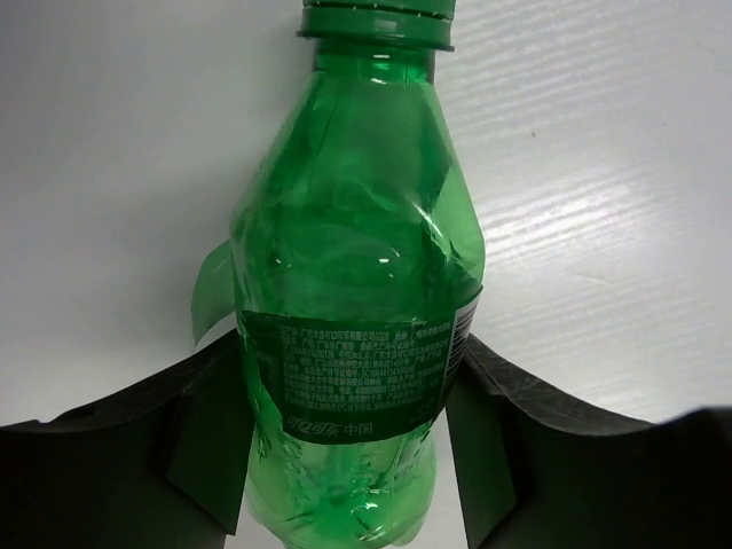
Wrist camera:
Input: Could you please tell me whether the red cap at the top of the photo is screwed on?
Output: The cap at the top of the photo is actually green, not red.
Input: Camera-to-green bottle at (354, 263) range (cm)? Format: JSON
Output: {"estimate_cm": 8.8}
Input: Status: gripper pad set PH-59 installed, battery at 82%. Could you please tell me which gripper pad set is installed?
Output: PH-59
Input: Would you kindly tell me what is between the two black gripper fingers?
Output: A green plastic bottle
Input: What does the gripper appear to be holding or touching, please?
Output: The green plastic bottle
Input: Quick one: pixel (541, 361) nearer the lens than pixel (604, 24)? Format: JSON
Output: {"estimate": false}
